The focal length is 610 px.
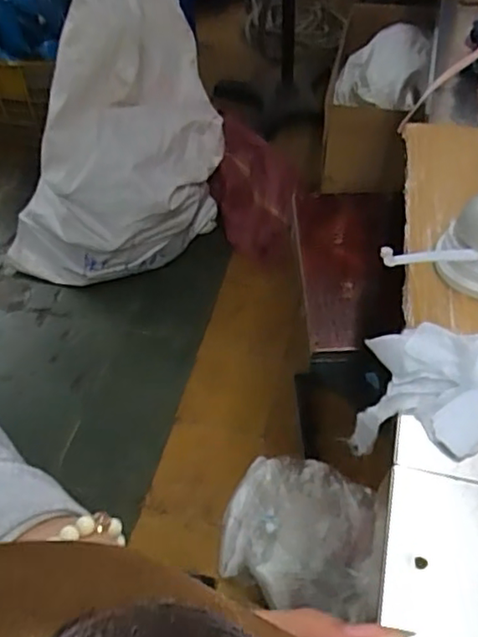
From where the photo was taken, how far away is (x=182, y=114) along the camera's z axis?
145.1 centimetres

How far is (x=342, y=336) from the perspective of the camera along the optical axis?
770mm

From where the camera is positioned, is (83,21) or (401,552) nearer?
(401,552)

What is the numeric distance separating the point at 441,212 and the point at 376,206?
1.104 ft

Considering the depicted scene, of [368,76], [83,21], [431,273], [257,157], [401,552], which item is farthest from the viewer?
[257,157]

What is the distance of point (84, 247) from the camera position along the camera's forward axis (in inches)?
58.05

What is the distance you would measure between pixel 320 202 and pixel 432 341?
49.8cm

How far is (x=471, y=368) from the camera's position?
44.5 cm

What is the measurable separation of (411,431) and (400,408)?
19mm

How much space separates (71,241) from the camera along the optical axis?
4.855 ft

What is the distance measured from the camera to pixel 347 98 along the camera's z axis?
145.5 cm

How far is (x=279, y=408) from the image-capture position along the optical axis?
1.42 metres

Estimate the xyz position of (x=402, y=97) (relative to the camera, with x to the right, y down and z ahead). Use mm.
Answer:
(368, -500, 1357)

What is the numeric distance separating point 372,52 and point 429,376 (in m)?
1.20

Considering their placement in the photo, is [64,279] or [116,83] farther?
[64,279]

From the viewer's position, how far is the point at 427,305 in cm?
53.2

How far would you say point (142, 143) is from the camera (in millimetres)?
1416

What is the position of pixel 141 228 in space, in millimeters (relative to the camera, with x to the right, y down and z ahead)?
(-231, -216, 1432)

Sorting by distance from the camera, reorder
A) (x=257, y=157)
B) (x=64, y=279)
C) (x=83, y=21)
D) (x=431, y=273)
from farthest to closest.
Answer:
1. (x=257, y=157)
2. (x=64, y=279)
3. (x=83, y=21)
4. (x=431, y=273)

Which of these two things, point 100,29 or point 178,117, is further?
point 178,117

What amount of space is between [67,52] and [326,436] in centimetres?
101.1

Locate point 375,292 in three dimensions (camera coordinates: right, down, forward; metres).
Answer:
(0.179, -0.035, 0.801)

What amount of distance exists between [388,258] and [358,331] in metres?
0.34
